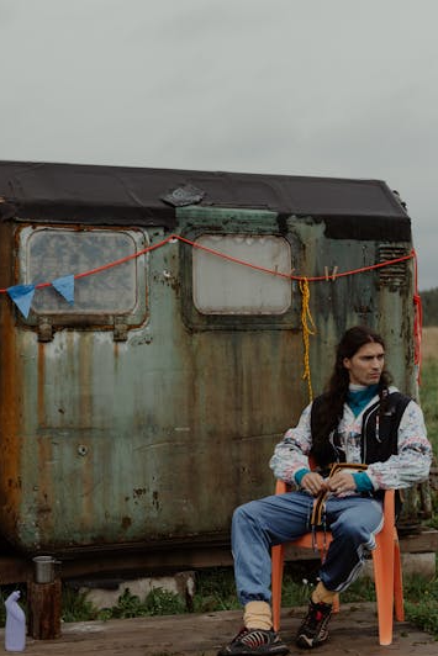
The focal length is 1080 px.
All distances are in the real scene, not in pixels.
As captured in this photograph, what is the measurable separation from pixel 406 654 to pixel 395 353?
2.47m

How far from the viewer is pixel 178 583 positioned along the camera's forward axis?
640 cm

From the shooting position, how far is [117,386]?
247 inches

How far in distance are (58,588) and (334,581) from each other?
134 cm

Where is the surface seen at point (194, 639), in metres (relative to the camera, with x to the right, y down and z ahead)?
(-0.12, 1.48, 5.20)

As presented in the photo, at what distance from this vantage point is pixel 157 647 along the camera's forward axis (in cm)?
506

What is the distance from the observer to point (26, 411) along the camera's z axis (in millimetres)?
6031

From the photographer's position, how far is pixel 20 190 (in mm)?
6127

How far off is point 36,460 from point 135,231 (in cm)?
144

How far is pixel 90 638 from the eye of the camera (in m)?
5.23

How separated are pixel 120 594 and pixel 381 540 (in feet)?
5.87

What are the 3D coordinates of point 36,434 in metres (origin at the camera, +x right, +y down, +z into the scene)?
(-1.03, 0.60, 6.05)

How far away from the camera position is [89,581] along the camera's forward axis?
6215 mm

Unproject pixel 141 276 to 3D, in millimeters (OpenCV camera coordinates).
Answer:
(-457, -301, 6310)

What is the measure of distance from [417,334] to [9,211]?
286 cm

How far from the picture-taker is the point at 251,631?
4.77 meters

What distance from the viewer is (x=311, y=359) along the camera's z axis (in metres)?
6.77

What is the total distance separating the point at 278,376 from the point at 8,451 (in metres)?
1.73

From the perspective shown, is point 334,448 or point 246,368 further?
point 246,368
